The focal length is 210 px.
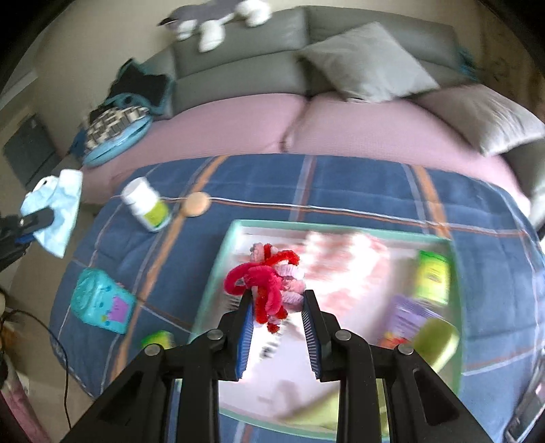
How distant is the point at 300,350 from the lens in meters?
0.198

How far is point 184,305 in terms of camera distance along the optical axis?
25.1 centimetres

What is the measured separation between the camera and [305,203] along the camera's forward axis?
0.313m

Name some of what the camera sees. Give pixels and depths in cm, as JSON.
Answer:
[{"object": "green-rimmed tray", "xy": [218, 266], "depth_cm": 24.1}, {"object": "pink-covered sofa", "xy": [238, 123], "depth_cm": 58.1}]

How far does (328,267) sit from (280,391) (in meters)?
0.140

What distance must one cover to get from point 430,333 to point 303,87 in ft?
3.192

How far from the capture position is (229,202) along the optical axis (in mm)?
345

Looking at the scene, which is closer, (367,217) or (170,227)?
(367,217)

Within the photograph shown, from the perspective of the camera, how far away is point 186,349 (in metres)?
0.072

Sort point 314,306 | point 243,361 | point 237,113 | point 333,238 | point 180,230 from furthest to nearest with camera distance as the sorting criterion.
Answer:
point 237,113, point 180,230, point 333,238, point 314,306, point 243,361

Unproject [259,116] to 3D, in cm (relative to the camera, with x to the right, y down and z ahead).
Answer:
(-5.3, -40.5, 59.6)

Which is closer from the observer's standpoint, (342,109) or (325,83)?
(342,109)

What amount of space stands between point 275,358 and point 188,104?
1190 millimetres

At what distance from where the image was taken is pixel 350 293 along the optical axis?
0.693 ft

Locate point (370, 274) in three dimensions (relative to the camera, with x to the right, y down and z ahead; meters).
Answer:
(0.102, 0.037, 0.210)

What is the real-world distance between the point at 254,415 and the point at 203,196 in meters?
0.336

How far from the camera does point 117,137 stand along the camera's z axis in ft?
2.293

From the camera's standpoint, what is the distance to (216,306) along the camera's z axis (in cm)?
23.2
